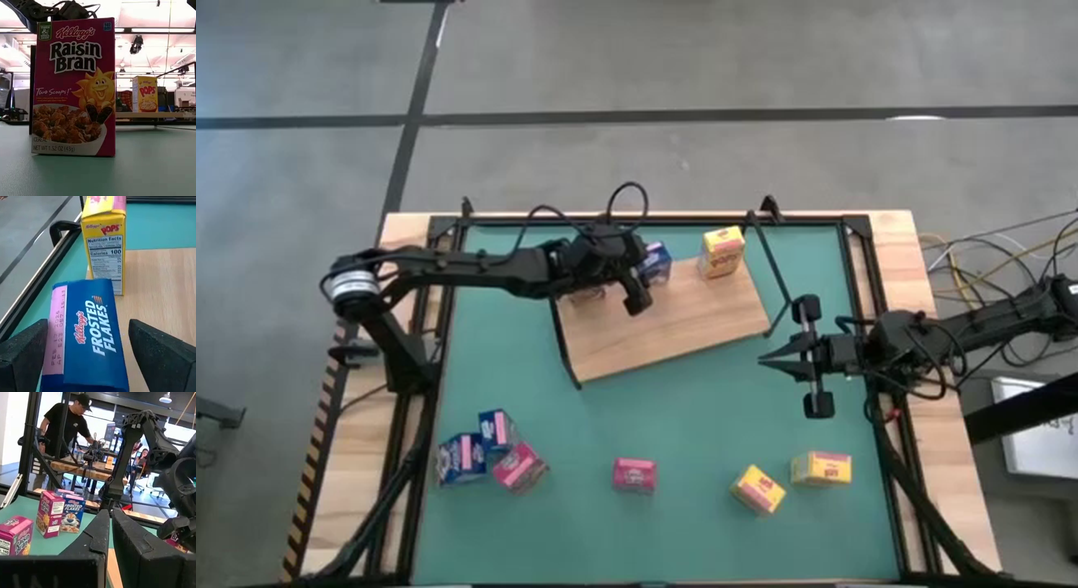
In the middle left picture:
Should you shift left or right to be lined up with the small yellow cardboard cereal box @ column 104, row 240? right
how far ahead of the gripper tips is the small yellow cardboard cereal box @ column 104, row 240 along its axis 93 mm
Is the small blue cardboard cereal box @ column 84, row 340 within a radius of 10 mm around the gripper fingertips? no
